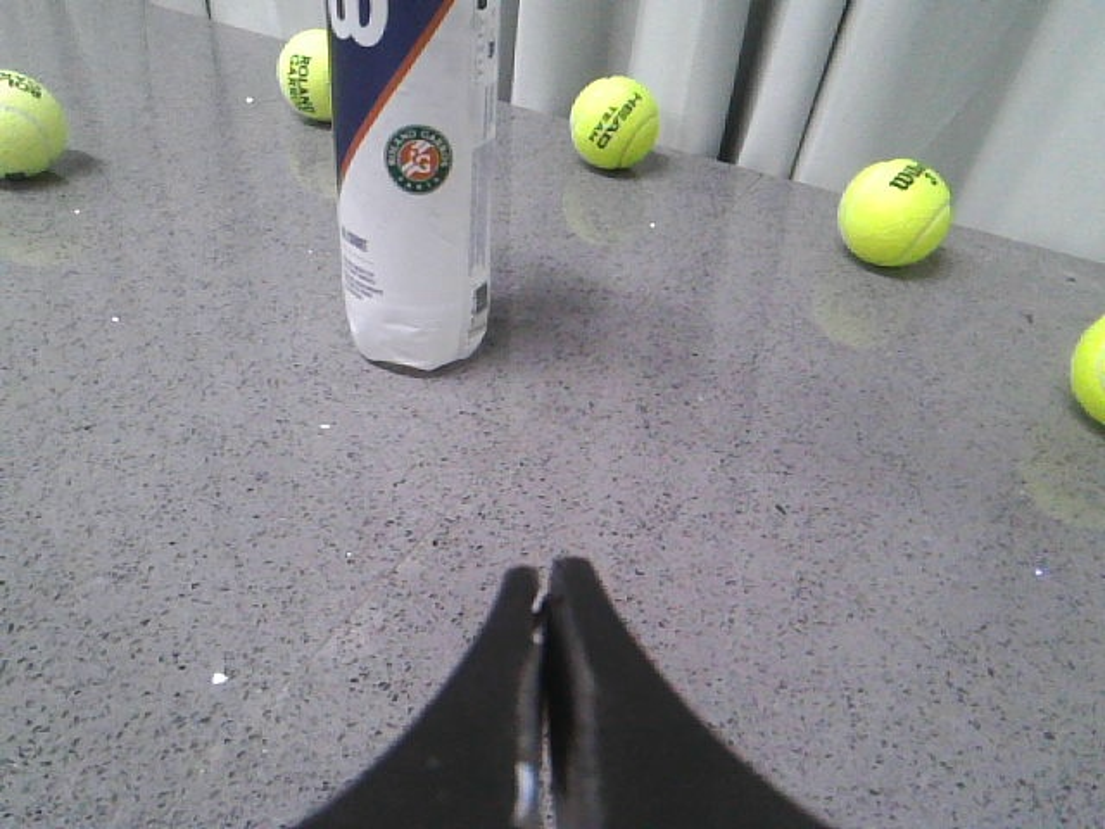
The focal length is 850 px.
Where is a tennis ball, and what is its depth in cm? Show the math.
Location: (615, 116)
Edges: (570, 122), (658, 122)
Span in the image = 658 - 570 = 88 px
True span ~ 6.4 cm
Depth = focal length * true span / span in the image = 850 * 6.4 / 88 = 61.8 cm
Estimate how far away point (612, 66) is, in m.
0.721
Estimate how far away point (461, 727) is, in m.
0.075
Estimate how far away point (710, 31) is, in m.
0.636
